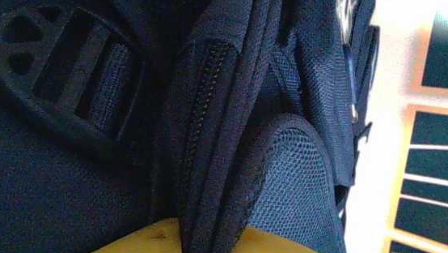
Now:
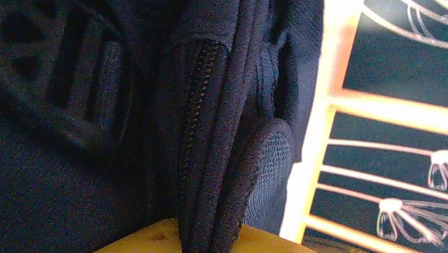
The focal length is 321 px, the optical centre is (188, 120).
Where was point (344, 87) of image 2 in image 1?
[423, 84]
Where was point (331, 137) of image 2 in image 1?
[412, 141]
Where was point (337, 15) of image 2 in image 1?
[407, 3]
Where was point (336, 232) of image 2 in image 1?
[429, 248]
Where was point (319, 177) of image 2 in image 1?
[402, 186]
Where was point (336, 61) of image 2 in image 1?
[411, 55]
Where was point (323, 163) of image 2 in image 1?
[406, 171]
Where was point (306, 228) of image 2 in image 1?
[392, 242]
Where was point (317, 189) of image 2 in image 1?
[401, 199]
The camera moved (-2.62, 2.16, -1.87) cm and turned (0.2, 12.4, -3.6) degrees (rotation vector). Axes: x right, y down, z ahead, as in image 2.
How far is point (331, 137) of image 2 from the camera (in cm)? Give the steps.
Match in image 1: (412, 141)
Lens distortion: small
With the camera's turn undone = (412, 141) rotated by (-0.2, -12.4, 3.6) degrees = (320, 150)
Disparity in y = 150 - 137 = 13 px
Pixels from centre = 150 - 120 = 30 px
Depth = (focal length · move down - pixels from centre · move ahead) / disparity = (321 · 2.16 - 30 · (-1.87)) / 13 = (693.36 - (-56.1)) / 13 = 749.46 / 13 = 57.7 cm
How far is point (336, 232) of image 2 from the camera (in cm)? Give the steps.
Match in image 1: (429, 248)
Lens distortion: small
With the camera's turn undone = (429, 248) rotated by (-0.2, -12.4, 3.6) degrees = (327, 245)
Disparity in y = 245 - 232 = 13 px
Pixels from centre = 245 - 120 = 125 px
Depth = (focal length · move down - pixels from centre · move ahead) / disparity = (321 · 2.16 - 125 · (-1.87)) / 13 = (693.36 - (-233.75)) / 13 = 927.11 / 13 = 71.3 cm
